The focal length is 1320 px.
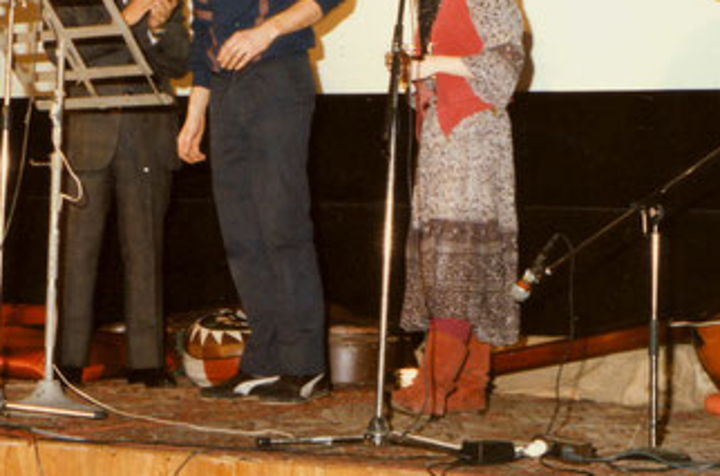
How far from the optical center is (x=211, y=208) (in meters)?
5.48

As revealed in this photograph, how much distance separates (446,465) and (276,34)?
148 centimetres

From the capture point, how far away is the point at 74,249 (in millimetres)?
4354

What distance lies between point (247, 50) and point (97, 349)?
1.43 meters

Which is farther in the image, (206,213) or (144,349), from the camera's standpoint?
(206,213)

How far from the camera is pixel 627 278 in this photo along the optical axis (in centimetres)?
486

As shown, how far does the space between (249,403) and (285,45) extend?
105cm

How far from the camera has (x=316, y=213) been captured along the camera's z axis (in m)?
5.23

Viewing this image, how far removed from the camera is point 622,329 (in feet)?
15.1

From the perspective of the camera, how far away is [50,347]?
11.3 feet

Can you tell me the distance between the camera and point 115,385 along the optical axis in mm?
4332

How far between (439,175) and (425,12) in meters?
0.50

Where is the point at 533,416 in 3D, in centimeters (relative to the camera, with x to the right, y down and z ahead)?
(50, 51, 386)

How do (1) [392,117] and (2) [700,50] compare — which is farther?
(2) [700,50]

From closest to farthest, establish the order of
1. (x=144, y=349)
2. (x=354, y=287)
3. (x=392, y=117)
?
1. (x=392, y=117)
2. (x=144, y=349)
3. (x=354, y=287)

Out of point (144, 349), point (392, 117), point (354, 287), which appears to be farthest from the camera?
point (354, 287)

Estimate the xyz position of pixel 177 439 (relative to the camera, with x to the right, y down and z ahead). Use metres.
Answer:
(-0.43, 0.47, 3.13)

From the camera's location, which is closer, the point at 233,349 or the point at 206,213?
the point at 233,349

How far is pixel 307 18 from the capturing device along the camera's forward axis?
3.77 metres

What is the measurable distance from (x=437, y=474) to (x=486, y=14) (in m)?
1.44

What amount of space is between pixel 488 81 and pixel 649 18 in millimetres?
1285

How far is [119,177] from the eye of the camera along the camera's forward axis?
4.35m

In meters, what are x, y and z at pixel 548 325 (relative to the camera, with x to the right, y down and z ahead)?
(0.70, 0.32, 4.99)
